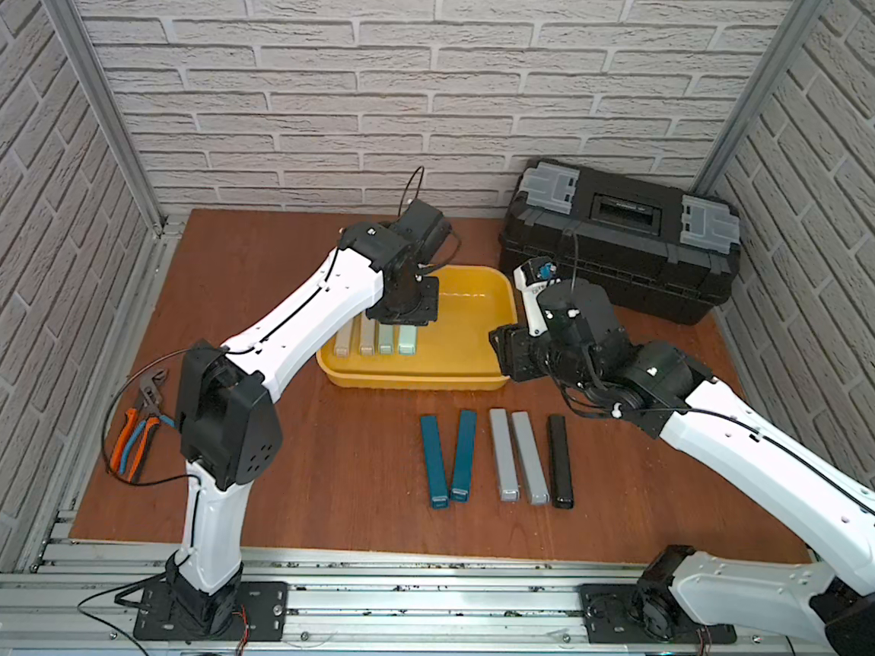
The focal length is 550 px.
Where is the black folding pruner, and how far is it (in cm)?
(558, 425), 90.1 cm
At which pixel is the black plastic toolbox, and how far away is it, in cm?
(667, 253), 95.7 cm
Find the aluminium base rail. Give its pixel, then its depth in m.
(81, 616), 0.679 m
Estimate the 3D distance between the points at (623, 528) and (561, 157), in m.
0.70
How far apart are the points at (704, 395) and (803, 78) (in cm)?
72.2
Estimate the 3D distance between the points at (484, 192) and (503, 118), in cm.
18.5
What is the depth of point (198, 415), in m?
0.53
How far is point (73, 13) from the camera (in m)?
0.90
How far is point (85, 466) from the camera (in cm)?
90.4
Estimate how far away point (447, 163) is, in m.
1.15
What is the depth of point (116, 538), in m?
0.82
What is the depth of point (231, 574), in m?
0.66
